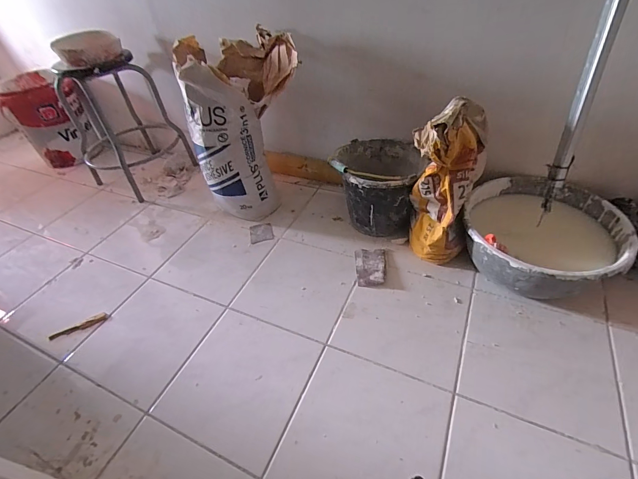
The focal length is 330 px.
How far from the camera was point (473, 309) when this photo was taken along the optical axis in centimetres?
85.6

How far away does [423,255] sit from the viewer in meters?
0.987

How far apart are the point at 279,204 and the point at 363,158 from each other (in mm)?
354

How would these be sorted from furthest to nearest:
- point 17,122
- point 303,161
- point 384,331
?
1. point 17,122
2. point 303,161
3. point 384,331

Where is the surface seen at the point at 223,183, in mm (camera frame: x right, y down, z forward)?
(-317, -188, 1103)

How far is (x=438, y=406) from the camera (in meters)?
0.694

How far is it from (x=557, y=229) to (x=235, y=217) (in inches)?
39.32

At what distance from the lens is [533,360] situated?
74.9 cm

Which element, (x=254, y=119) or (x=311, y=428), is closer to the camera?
(x=311, y=428)

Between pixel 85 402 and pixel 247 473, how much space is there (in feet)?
1.459

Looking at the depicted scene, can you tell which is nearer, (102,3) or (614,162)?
(614,162)

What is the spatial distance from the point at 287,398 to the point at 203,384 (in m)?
0.206

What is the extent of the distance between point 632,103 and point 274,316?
1.048 metres

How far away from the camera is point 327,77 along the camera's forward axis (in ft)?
3.462

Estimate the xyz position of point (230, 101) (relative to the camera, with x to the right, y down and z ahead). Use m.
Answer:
(-0.258, -0.401, 0.963)

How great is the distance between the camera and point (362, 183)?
3.024 ft

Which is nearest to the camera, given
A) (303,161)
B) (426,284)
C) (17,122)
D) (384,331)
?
(384,331)

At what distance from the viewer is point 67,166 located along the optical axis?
1.651 metres

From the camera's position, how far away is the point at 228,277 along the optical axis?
3.353 ft

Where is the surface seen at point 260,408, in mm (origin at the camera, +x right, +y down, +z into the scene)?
(-127, 367, 721)

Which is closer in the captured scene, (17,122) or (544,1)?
(544,1)

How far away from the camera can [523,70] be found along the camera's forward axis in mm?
822

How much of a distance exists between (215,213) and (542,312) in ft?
3.568
